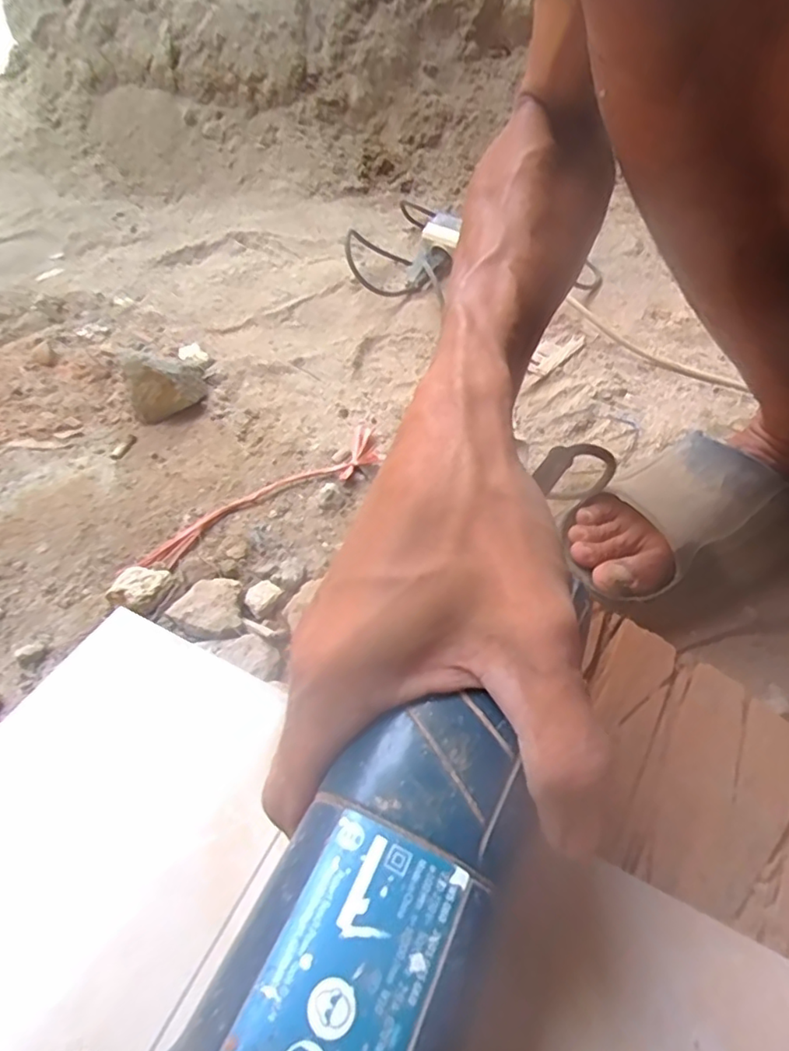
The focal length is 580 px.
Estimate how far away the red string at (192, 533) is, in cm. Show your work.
Edge pixels: (141, 566), (376, 437)
True size ~ 23.2 cm
Size in the image = sqrt((376 - 141)**2 + (566 - 437)**2) = 268 px
Distance from the camera = focal length * true size / size in the image = 580 * 23.2 / 268 = 50.2 cm
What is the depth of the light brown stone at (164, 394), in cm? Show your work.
Edge pixels: (126, 388), (208, 388)
True size ~ 8.1 cm
Size in the image = 208 - 126 = 82 px
Distance from the camera = focal length * true size / size in the image = 580 * 8.1 / 82 = 57.3 cm
